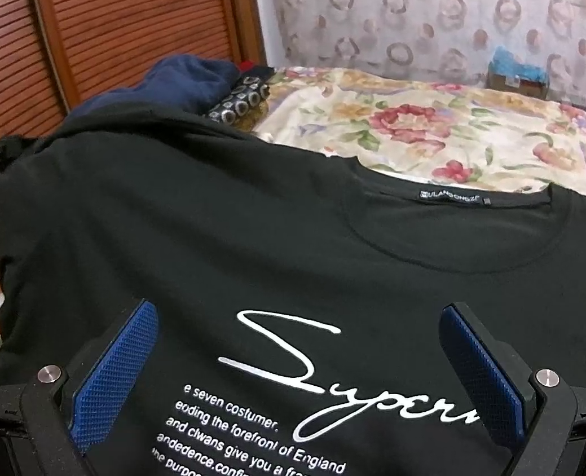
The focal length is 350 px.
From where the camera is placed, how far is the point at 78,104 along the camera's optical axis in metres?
0.703

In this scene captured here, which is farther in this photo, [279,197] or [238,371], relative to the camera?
[279,197]

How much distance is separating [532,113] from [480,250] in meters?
1.055

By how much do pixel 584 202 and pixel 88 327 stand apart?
0.382 meters

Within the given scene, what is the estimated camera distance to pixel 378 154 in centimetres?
84.3

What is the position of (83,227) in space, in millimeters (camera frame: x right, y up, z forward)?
(-145, 4, 210)

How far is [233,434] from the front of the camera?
153 mm

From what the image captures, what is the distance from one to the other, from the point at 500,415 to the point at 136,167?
0.262 metres

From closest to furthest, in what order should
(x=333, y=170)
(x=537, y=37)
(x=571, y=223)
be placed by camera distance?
(x=571, y=223) → (x=333, y=170) → (x=537, y=37)

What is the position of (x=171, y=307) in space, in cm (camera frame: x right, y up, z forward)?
(-7.3, -4.3, 20.1)

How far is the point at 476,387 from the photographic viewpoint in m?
0.081

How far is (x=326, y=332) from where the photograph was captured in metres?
0.187

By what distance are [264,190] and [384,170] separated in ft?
1.877

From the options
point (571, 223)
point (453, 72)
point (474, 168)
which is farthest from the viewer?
point (453, 72)

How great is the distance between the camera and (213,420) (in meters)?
0.159

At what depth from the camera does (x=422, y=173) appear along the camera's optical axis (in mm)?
755

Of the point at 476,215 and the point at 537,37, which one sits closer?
the point at 476,215

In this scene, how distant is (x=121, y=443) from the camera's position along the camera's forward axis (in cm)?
15.1

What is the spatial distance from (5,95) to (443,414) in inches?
36.44

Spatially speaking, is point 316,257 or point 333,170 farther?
point 333,170

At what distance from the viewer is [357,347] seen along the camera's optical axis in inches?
6.97

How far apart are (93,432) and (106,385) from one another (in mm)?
15

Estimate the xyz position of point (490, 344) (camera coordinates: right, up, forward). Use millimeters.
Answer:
(53, -30, 80)
